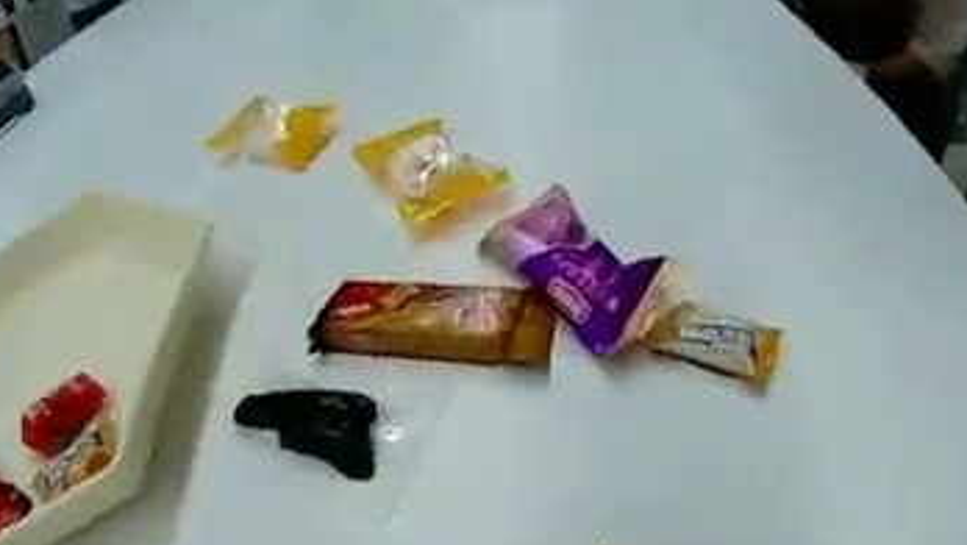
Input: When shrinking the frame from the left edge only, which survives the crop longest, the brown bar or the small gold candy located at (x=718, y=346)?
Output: the small gold candy
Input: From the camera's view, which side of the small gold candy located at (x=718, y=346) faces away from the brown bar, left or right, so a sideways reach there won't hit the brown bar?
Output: right
